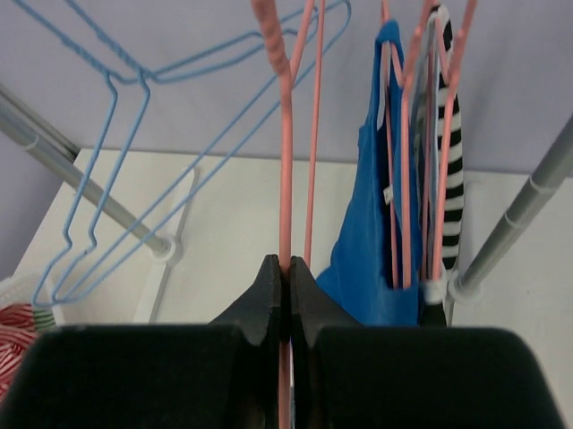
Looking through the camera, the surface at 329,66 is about 49.0 centimeters away.
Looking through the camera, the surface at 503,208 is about 58.6 centimeters away.
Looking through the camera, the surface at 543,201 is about 27.9 centimeters away.
